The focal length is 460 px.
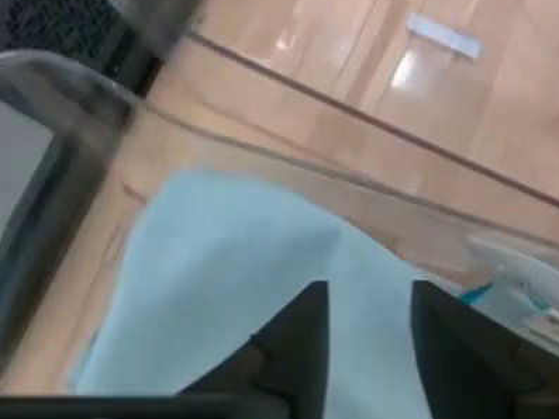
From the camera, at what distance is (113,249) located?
0.220 m

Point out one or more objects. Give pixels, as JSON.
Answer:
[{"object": "folded light blue towel", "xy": [230, 277]}]

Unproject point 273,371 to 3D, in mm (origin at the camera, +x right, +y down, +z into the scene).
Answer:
(-1, 23, 64)

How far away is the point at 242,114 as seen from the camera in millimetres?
231

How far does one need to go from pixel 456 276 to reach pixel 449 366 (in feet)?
0.454

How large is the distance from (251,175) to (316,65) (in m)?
0.066

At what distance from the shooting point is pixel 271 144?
227 millimetres

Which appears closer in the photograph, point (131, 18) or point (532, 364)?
point (532, 364)

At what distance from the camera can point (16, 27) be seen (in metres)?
0.238

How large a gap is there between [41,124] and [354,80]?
152 millimetres

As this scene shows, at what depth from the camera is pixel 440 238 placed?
0.212 metres

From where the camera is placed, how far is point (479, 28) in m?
0.232

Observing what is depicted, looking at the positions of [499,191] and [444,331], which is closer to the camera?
[444,331]

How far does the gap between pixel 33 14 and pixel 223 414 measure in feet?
0.845

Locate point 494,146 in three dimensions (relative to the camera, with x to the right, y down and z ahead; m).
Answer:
(0.108, -0.032, 0.219)

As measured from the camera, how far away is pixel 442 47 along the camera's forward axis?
23.1 centimetres

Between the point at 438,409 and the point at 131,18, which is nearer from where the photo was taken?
the point at 438,409

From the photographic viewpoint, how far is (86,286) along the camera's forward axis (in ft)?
0.713
